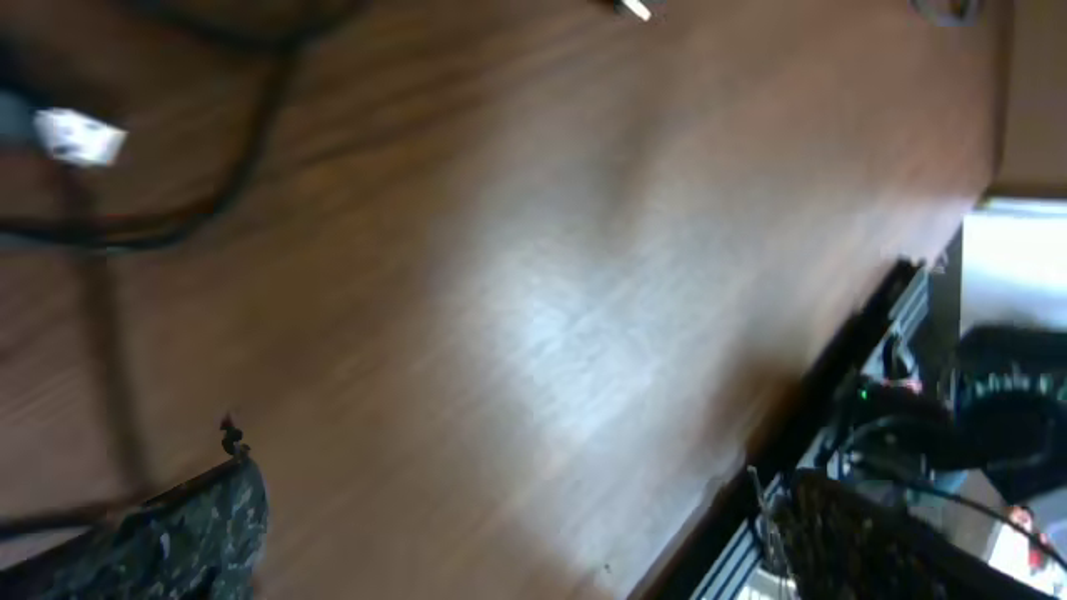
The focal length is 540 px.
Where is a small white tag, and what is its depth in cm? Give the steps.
Position in the image: (84, 140)
Endpoints: (66, 161), (85, 115)
Apparent size = √((85 − 66)² + (161 − 115)²) = 50 px
Physical size ≈ 1.3 cm
Depth = focal length × physical size / apparent size = 540 × 1.3 / 50 = 14.0 cm
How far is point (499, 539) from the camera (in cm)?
25.6
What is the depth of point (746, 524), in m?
0.383
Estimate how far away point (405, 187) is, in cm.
19.6
